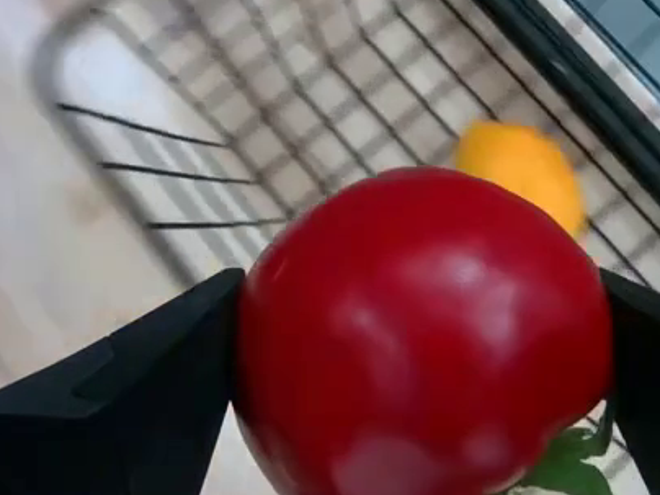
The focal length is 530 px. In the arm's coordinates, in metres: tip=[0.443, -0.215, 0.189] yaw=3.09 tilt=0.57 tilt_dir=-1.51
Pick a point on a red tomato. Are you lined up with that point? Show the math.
Red tomato: pixel (423, 335)
Spot straight below the gripper: (424, 296)
Gap right in the picture ≈ -0.001 m
Gap up in the picture ≈ -0.007 m
Picture right, in the arm's axes = (cos(yaw), sin(yaw)) = (cos(3.09), sin(3.09)) = (-0.999, 0.052)
Picture up, in the arm's axes = (-sin(yaw), cos(yaw)) = (-0.052, -0.999)
Move = gap right × picture right + gap up × picture up = -0.001 × (-0.999, 0.052) + (-0.007) × (-0.052, -0.999) = (0.001, 0.007) m
Target = tip + move = (0.443, -0.215) + (0.001, 0.007) = (0.444, -0.208) m
Distance to move = √(0.001² + 0.007²) = 0.007 m
Lined up (within 0.02 m)? 0.007 < 0.02, so yes
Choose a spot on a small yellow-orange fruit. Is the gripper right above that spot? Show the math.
Small yellow-orange fruit: pixel (518, 175)
Spot straight below the gripper: (424, 296)
Gap right in the picture ≈ 0.048 m
Gap up in the picture ≈ 0.061 m
Picture right, in the arm's axes = (cos(yaw), sin(yaw)) = (cos(3.09), sin(3.09)) = (-0.999, 0.052)
Picture up, in the arm's axes = (-sin(yaw), cos(yaw)) = (-0.052, -0.999)
Move = gap right × picture right + gap up × picture up = 0.048 × (-0.999, 0.052) + 0.061 × (-0.052, -0.999) = (-0.051, -0.058) m
Target = tip + move = (0.443, -0.215) + (-0.051, -0.058) = (0.392, -0.273) m
Distance to move = √((-0.051)² + (-0.058)²) = 0.077 m
Lined up (within 0.02 m)? 0.077 ≥ 0.02, so no
